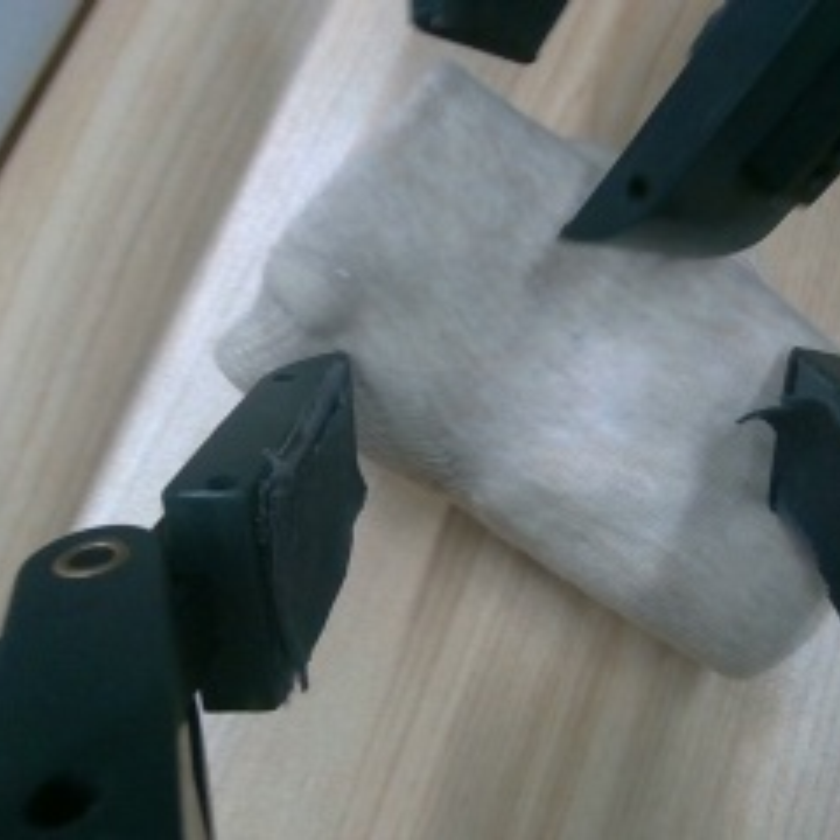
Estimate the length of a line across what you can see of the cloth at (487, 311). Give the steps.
Real span ≈ 7.1 cm
Endpoints: (308, 204), (768, 479)
Span in pixels = √((768 − 308)² + (479 − 204)²) = 536 px
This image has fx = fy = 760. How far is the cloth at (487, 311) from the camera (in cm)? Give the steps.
Depth = focal length × real span / span in pixels = 760 × 7.1 / 536 = 10.1 cm
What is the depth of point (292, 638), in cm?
7.6
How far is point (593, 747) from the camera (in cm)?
12.0
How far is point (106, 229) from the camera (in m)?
0.142
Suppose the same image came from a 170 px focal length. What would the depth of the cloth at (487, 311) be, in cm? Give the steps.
Depth = focal length × real span / span in pixels = 170 × 7.1 / 536 = 2.3 cm
